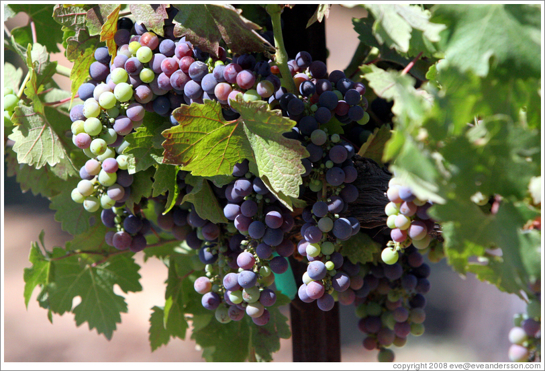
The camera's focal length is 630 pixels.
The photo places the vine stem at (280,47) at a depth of 44.1 cm.
